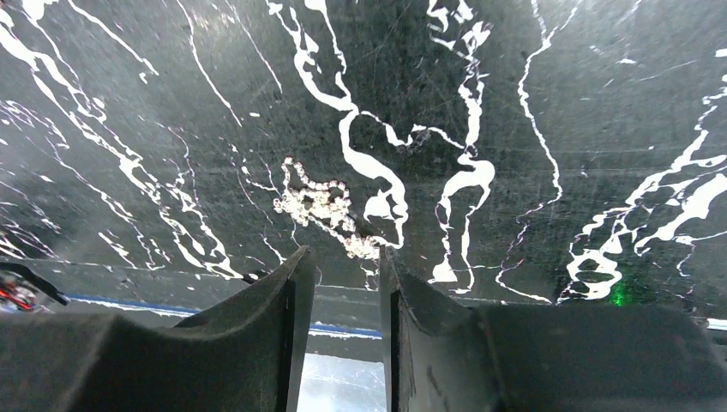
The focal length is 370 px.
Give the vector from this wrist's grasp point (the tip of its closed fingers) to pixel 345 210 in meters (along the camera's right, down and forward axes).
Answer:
(-0.002, -0.017, 0.044)

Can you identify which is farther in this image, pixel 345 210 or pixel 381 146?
pixel 345 210

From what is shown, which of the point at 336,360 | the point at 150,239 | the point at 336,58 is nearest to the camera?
the point at 336,58

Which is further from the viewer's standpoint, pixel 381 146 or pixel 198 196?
pixel 198 196

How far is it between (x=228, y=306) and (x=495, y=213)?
0.129 metres

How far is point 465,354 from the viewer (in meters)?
0.045

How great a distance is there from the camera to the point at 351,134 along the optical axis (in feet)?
0.516

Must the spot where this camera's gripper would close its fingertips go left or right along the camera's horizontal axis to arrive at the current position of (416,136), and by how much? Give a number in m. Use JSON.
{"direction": "right", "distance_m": 0.029}

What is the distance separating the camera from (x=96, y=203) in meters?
0.241

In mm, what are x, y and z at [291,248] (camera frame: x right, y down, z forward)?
(-45, 24, 231)

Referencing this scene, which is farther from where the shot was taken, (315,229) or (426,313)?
(315,229)

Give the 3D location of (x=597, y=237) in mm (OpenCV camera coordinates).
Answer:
(108, 13, 171)

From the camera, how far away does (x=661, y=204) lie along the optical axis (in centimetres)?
15.1

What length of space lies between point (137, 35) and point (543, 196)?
178mm

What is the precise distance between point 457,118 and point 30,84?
0.198 m

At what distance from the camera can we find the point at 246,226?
0.732 feet

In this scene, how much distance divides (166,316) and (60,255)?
0.105 metres

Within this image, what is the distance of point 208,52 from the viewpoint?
0.143 m

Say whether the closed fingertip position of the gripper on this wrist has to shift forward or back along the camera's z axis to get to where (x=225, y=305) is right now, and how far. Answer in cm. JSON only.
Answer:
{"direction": "back", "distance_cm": 6.2}

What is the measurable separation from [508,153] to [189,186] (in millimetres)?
167

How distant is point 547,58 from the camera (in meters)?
0.119

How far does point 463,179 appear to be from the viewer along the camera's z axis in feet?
0.535

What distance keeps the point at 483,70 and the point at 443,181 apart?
53mm

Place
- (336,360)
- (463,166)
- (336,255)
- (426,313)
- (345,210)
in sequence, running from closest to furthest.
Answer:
(426,313)
(463,166)
(345,210)
(336,255)
(336,360)

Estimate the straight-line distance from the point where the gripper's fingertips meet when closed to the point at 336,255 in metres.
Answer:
0.078

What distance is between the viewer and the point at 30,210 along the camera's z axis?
0.266 meters

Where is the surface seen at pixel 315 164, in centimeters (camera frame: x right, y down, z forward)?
(-2.3, -2.1, 17.4)
